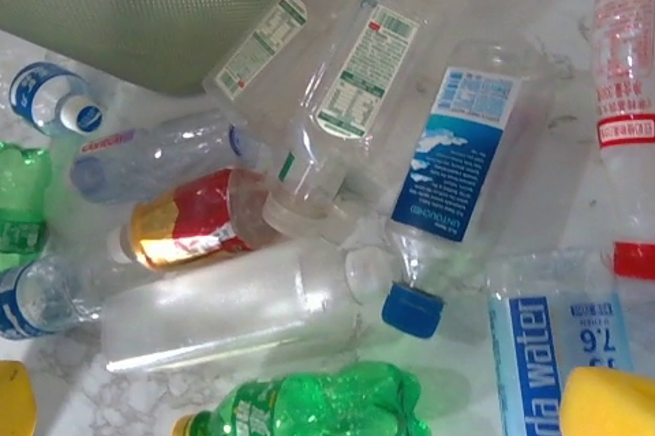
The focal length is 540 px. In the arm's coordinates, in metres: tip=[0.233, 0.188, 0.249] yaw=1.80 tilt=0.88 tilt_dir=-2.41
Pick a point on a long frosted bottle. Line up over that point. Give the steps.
Long frosted bottle: pixel (240, 311)
Going straight down, the gripper lands at: (503, 369)
Gap right in the image ≈ -0.148 m
Gap up in the image ≈ 0.031 m
Image right, in the arm's axes = (cos(yaw), sin(yaw)) = (cos(1.80), sin(1.80)) = (-0.227, 0.974)
Image up, in the arm's axes = (-sin(yaw), cos(yaw)) = (-0.974, -0.227)
Move = gap right × image right + gap up × image up = -0.148 × (-0.227, 0.974) + 0.031 × (-0.974, -0.227) = (0.003, -0.151) m
Target = tip + move = (0.233, 0.188) + (0.003, -0.151) = (0.236, 0.037) m
Distance to move = √(0.003² + (-0.151)²) = 0.151 m
Lined up before moving (within 0.02 m)? 0.151 ≥ 0.02, so no
